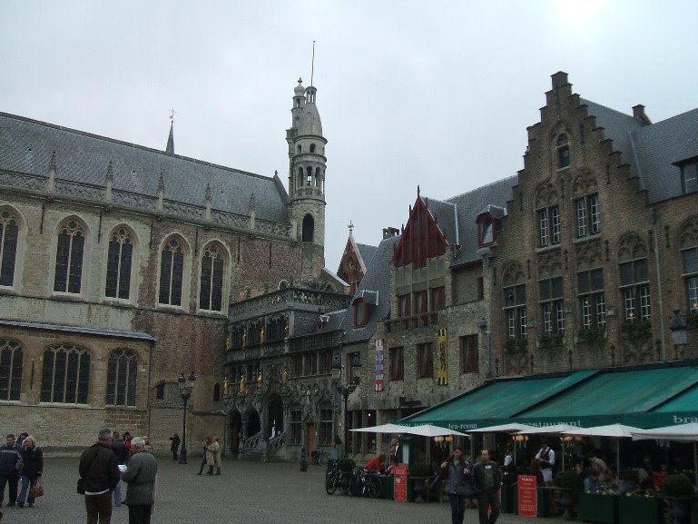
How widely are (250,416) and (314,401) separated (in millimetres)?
8755

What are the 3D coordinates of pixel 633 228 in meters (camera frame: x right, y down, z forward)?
(9.01, -1.07, 25.76)

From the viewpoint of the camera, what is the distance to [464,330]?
31808mm

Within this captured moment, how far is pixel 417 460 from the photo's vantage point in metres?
24.9

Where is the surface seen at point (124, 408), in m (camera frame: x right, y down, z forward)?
(-13.10, 8.54, 47.52)

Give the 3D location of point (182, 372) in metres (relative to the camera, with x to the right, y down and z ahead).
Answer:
(-10.33, 6.89, 50.57)

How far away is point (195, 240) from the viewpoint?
52.8 meters

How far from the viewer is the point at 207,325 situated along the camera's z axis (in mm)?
52120

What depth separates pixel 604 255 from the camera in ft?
87.2

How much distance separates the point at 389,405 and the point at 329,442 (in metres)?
6.21

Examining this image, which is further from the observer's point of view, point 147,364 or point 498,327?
point 147,364

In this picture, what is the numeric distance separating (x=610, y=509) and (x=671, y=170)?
40.7 feet

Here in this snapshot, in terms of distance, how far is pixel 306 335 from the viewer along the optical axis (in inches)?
1681

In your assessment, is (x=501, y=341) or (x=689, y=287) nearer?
(x=689, y=287)

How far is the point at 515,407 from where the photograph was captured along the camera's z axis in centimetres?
2428

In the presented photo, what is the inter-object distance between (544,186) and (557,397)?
27.8 ft

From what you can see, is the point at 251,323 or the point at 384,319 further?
the point at 251,323

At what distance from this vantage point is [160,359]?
49881 mm

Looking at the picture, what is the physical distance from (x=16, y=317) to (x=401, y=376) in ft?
75.8

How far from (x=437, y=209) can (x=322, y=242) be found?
75.5ft

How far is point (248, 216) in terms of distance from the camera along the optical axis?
2206 inches

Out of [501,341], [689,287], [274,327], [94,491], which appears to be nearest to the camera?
[94,491]

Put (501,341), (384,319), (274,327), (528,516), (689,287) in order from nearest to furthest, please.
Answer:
(528,516)
(689,287)
(501,341)
(384,319)
(274,327)
